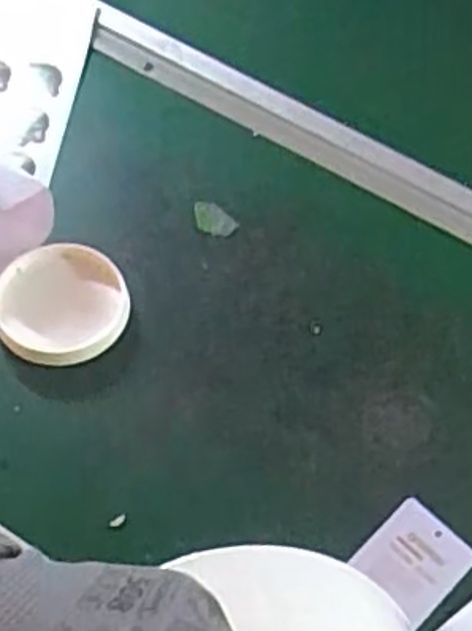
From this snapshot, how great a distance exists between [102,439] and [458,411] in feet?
0.689

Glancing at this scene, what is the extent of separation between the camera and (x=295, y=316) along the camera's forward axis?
57.2 cm

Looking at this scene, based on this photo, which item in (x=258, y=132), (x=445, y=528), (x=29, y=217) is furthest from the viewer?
(x=258, y=132)

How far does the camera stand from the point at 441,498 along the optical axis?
514 millimetres

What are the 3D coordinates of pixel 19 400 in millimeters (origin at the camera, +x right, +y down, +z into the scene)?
(-126, 49, 531)

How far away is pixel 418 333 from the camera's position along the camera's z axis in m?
0.566

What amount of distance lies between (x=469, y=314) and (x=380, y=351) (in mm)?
61

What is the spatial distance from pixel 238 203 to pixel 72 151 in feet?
0.391

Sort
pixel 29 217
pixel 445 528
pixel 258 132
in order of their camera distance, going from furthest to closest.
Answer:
pixel 258 132, pixel 29 217, pixel 445 528

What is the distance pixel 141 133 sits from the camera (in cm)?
63.5

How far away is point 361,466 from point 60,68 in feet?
1.131

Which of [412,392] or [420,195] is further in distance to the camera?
[420,195]

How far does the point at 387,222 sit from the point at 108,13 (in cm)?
24.7

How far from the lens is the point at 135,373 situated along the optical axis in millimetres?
549

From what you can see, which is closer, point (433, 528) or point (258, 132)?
point (433, 528)

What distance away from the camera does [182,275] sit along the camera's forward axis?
22.94 inches

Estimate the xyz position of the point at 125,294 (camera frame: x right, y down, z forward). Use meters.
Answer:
(-0.067, -0.013, 0.561)

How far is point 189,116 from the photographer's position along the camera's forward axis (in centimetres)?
64.6

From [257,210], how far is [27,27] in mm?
211

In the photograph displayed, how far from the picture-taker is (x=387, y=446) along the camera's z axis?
0.530 metres

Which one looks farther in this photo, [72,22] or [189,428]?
[72,22]

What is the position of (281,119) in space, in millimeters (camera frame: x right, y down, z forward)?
(30, -131, 631)

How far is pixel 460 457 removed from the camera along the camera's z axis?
20.73 inches
